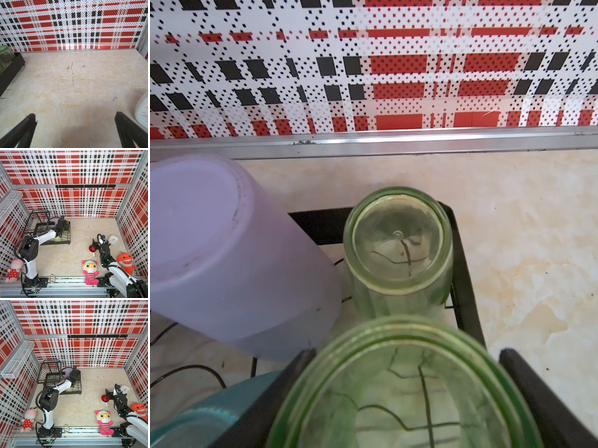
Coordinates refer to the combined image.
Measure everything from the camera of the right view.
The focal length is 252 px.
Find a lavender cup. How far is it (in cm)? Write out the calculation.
Location: (199, 248)
Edges: (186, 326), (255, 180)
Span in pixels = sqrt((255 - 186)^2 + (326 - 180)^2) = 161 px
Actual span ≈ 6.6 cm
Depth = focal length * actual span / span in pixels = 252 * 6.6 / 161 = 10.3 cm
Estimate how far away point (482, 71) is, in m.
0.323
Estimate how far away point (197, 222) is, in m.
0.098
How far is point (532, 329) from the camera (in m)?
0.232
